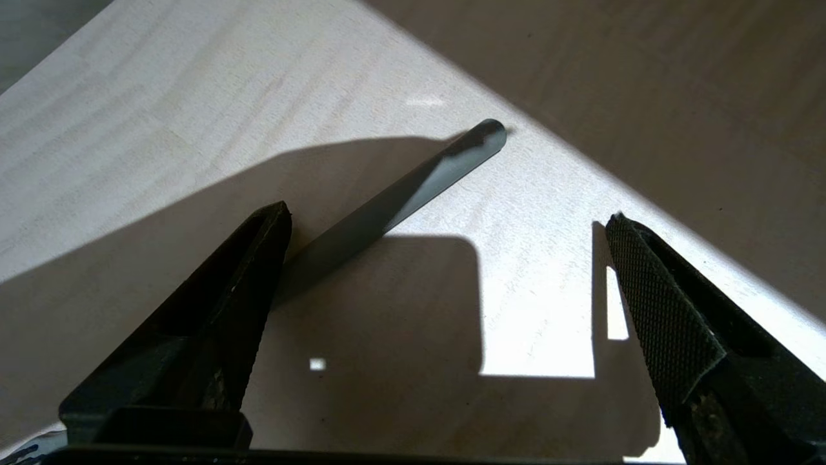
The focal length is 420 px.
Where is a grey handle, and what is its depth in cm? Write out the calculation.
Pixel: (399, 192)
Endpoints: (377, 194), (398, 224)
Span in pixels = sqrt((398 - 377)**2 + (224 - 194)**2) = 37 px
Real span ~ 1.2 cm
Depth = focal length * real span / span in pixels = 420 * 1.2 / 37 = 13.6 cm
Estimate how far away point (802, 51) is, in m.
0.152
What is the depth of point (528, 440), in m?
0.125
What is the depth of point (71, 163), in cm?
13.6
